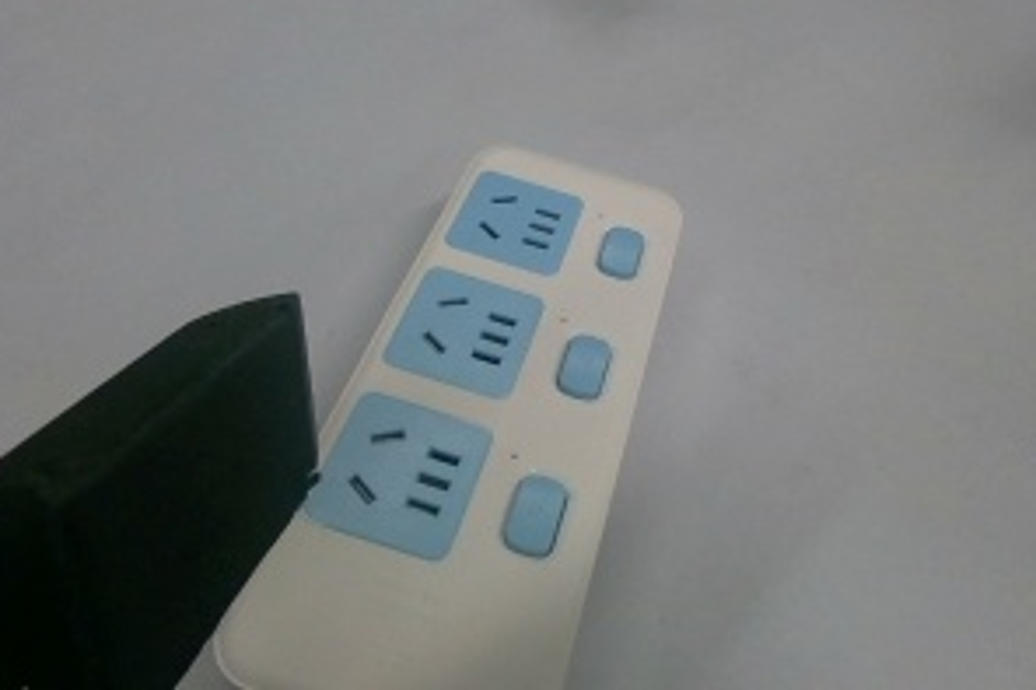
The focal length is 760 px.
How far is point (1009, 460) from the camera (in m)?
0.24
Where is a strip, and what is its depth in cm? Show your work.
Location: (477, 411)
Endpoints: (336, 407), (614, 479)
Span in the image = sqrt((614 - 336)**2 + (479 - 407)**2) = 287 px
True span ~ 7.0 cm
Distance = focal length * true span / span in the image = 760 * 7.0 / 287 = 18.5 cm
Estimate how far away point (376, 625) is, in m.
0.16
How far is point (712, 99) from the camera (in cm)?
33.1
